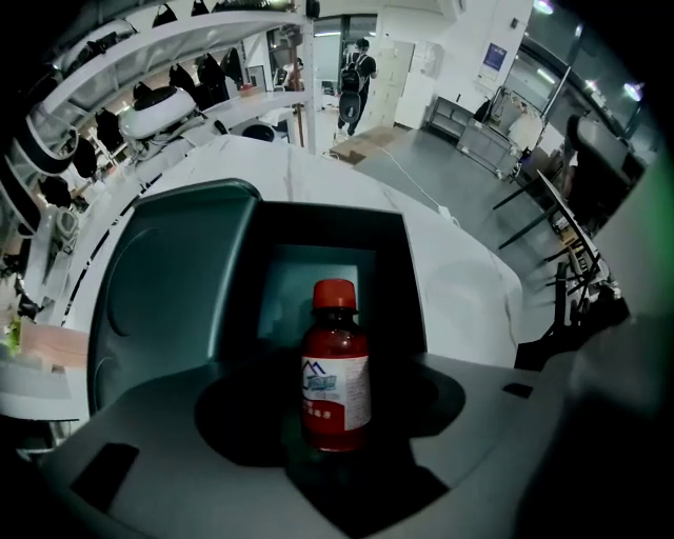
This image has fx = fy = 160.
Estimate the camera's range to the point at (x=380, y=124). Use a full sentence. The distance from the camera to the point at (x=380, y=124) is 8.0 feet.
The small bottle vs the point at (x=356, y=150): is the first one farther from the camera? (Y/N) N
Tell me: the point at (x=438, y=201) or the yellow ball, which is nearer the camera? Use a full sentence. I can't spot any yellow ball.
